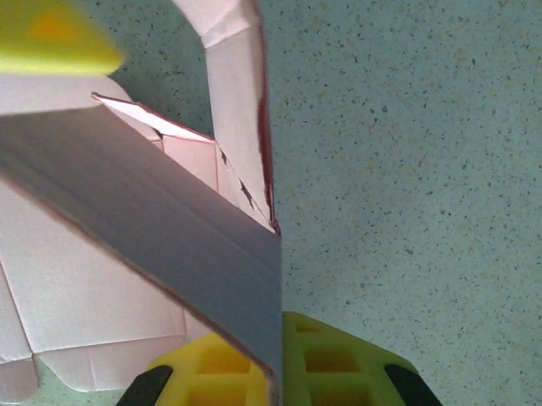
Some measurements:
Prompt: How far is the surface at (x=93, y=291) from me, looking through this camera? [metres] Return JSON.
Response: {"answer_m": 0.21}

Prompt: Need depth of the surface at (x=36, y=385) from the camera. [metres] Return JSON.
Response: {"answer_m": 0.23}

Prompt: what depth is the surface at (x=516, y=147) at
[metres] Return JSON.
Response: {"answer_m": 0.25}

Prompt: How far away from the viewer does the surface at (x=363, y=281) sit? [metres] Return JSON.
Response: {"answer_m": 0.25}

